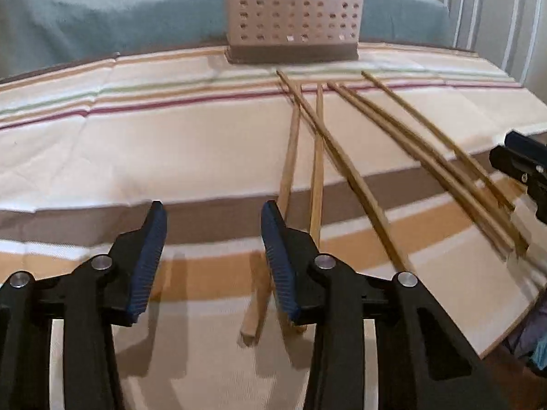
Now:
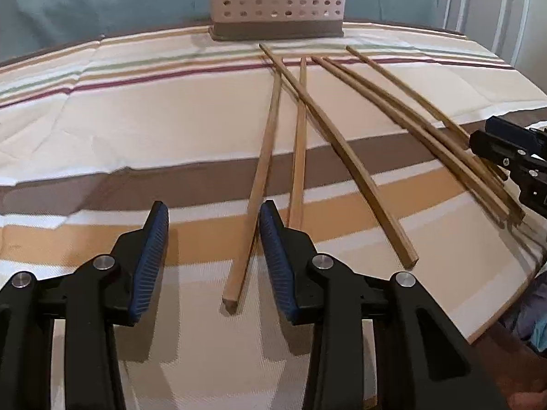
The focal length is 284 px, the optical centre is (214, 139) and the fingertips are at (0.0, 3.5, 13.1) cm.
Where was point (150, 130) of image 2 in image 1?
[169, 161]
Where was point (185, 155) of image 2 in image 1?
[204, 189]
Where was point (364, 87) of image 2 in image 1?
[378, 117]
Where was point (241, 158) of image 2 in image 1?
[261, 194]
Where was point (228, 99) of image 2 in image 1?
[246, 129]
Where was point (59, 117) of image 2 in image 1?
[77, 141]
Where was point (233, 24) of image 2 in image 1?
[250, 47]
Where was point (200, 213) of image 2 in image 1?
[218, 249]
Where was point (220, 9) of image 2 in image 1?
[236, 32]
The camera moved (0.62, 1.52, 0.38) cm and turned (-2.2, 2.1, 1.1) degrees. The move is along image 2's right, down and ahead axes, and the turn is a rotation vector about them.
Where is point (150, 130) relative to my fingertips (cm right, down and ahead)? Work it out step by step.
Same point in image 1: (169, 161)
Lens distortion: small
Without the rotation = (169, 161) rotated by (2.2, -2.1, -1.1) degrees = (159, 151)
Shift in y = 151 - 130 = 21 px
Pixels from centre = 151 - 139 = 12 px
Depth = (focal length * move down - pixels from centre * move ahead) / shift = (284 * 1.52 - 12 * 0.38) / 21 = (431.68 - 4.56) / 21 = 427.12 / 21 = 20.3 cm
Right of the camera = (x - centre x) * depth / focal length = (150 - 214) * 20.3 / 284 = -4.6 cm
Down from the camera = (y - centre y) * depth / focal length = (130 - 139) * 20.3 / 284 = -0.6 cm
Offset = (right, down, depth) - fingertips = (-4.6, -0.6, 20.3) - (0.0, 3.5, 13.1) = (-4.6, -4.1, 7.2) cm
Between the fingers? no
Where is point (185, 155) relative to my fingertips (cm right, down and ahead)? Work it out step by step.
Same point in image 1: (204, 189)
Lens distortion: small
Without the rotation = (204, 189) rotated by (2.2, -2.1, -1.1) degrees = (195, 178)
Shift in y = 178 - 155 = 23 px
Pixels from centre = 178 - 139 = 39 px
Depth = (focal length * move down - pixels from centre * move ahead) / shift = (284 * 1.52 - 39 * 0.38) / 23 = (431.68 - 14.82) / 23 = 416.86 / 23 = 18.1 cm
Right of the camera = (x - centre x) * depth / focal length = (185 - 214) * 18.1 / 284 = -1.8 cm
Down from the camera = (y - centre y) * depth / focal length = (155 - 139) * 18.1 / 284 = 1.0 cm
Offset = (right, down, depth) - fingertips = (-1.8, 1.0, 18.1) - (0.0, 3.5, 13.1) = (-1.8, -2.5, 5.0) cm
Between the fingers? no
